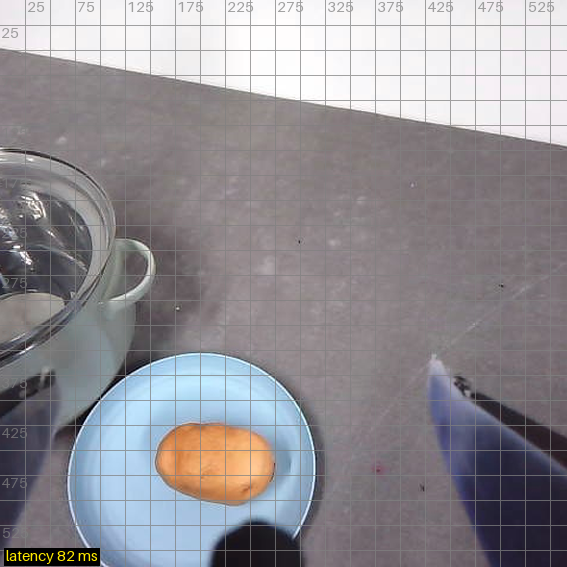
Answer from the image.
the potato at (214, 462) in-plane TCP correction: left by 25 millimeters / down by 201 millimeters
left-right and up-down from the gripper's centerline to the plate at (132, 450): left by 99 millimeters / down by 231 millimeters
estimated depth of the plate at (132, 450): 462 millimeters
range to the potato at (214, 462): 404 millimeters
